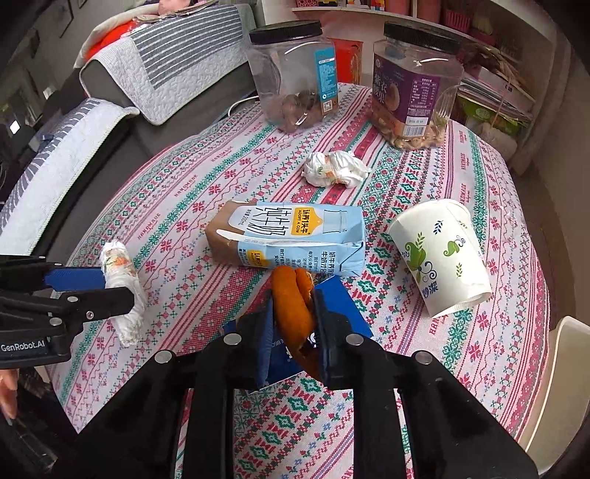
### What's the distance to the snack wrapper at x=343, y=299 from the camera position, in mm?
157

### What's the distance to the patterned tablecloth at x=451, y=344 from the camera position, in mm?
139

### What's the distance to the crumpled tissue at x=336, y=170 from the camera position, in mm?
214

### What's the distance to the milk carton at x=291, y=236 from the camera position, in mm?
169

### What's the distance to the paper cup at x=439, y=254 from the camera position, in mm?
134

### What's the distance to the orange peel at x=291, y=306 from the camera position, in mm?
105

